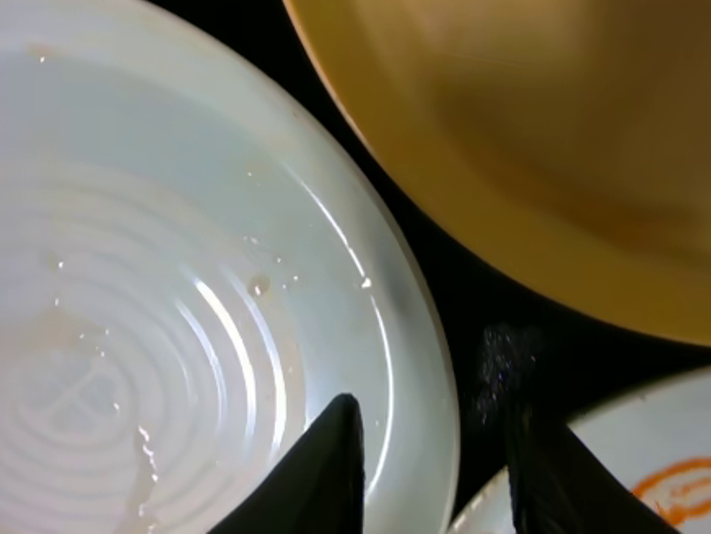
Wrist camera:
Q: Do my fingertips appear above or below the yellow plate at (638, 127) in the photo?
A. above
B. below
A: B
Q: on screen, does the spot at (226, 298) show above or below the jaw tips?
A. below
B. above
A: B
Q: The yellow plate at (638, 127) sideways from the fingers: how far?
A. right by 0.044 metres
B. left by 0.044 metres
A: A
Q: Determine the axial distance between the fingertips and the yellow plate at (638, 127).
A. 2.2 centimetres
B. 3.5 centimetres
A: B
